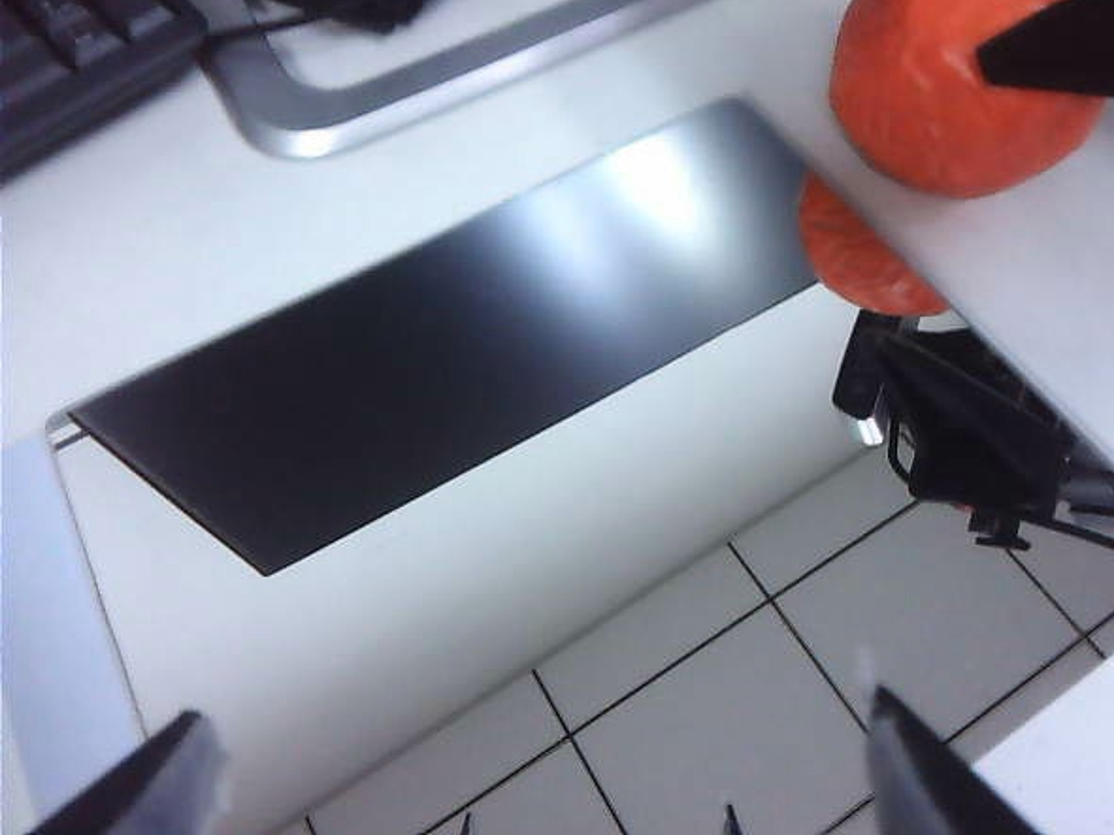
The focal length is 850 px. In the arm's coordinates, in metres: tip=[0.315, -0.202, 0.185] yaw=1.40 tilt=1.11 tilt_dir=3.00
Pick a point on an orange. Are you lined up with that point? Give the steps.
Orange: at (943, 72)
Where the gripper would land if lowered vertically: below the image
Offset right in the image ≈ 0.086 m
Offset up in the image ≈ 0.165 m
Image right, in the arm's axes = (cos(yaw), sin(yaw)) = (cos(1.40), sin(1.40)) = (0.170, 0.985)
Image up, in the arm's axes = (-sin(yaw), cos(yaw)) = (-0.985, 0.170)
Move = offset right × image right + offset up × image up = 0.086 × (0.170, 0.985) + 0.165 × (-0.985, 0.170) = (-0.148, 0.113) m
New position = tip + move = (0.315, -0.202) + (-0.148, 0.113) = (0.167, -0.089) m
Length of the move = √((-0.148)² + 0.113²) = 0.186 m
Lined up (within 0.02 m)? 0.186 ≥ 0.02, so no
